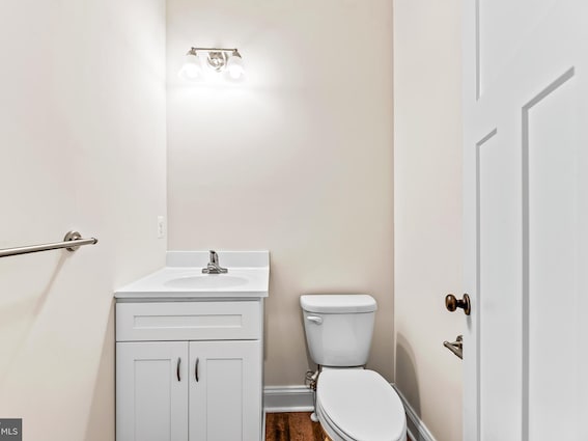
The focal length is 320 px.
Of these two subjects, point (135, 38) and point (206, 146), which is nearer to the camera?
point (135, 38)

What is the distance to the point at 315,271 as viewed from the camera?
1.91 meters

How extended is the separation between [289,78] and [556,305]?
1772 mm

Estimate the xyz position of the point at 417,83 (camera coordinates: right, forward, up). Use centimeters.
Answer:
(61, 163, 68)

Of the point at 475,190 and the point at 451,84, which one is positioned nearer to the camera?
the point at 475,190

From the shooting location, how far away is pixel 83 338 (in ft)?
3.32

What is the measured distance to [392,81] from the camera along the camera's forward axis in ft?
6.42

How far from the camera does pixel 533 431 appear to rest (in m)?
0.53

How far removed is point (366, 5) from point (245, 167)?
1213 millimetres

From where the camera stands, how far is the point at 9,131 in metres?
0.73

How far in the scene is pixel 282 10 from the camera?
191 cm

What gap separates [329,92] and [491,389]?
1691 mm

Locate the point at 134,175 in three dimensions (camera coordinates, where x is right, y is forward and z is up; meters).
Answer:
(-0.73, 1.43, 0.20)

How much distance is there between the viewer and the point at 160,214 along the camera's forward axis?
5.76 ft

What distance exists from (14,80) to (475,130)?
1084 mm

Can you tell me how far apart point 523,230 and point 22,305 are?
42.9 inches

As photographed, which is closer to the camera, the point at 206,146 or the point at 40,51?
the point at 40,51

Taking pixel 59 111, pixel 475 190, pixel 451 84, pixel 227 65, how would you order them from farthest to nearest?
pixel 227 65
pixel 451 84
pixel 59 111
pixel 475 190

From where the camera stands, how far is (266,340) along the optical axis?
1.88 metres

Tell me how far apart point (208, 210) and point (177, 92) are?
713mm

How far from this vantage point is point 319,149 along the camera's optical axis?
1.93m

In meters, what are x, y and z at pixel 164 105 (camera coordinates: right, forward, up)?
(-0.75, 1.83, 0.67)

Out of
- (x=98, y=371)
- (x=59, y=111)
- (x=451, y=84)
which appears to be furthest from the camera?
(x=451, y=84)
